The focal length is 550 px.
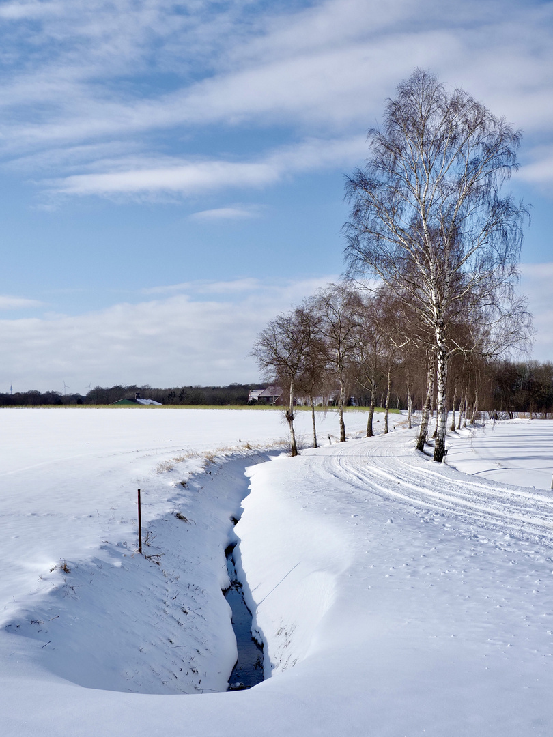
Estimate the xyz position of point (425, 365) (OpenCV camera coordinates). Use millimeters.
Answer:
(8801, -181, 32250)

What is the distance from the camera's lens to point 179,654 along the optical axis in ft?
25.5

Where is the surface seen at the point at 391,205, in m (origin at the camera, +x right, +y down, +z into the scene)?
(3.98, -5.65, 18.89)

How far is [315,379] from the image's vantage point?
1188 inches

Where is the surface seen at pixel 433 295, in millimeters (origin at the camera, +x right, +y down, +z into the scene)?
(5317, -2457, 18469)

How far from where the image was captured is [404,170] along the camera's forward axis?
18859 mm

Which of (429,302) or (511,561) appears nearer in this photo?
(511,561)

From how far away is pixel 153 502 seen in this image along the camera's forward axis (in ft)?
47.5

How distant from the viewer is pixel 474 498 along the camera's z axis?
41.8 ft

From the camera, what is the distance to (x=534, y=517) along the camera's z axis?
1055cm

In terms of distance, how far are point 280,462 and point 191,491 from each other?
324 inches

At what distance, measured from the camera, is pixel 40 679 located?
5.25 m

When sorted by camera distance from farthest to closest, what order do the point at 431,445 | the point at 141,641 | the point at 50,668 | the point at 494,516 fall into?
the point at 431,445 → the point at 494,516 → the point at 141,641 → the point at 50,668

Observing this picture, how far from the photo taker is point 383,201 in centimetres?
1891

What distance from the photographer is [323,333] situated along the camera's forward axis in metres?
33.9

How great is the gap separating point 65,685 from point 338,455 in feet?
66.0

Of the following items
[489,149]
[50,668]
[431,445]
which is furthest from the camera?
[431,445]

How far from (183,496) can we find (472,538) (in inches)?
353

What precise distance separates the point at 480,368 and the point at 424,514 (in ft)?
82.2

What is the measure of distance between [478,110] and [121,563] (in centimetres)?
1705

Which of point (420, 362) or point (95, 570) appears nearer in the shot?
point (95, 570)

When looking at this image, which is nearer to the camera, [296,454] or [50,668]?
[50,668]

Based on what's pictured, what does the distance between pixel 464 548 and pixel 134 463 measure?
1650 centimetres
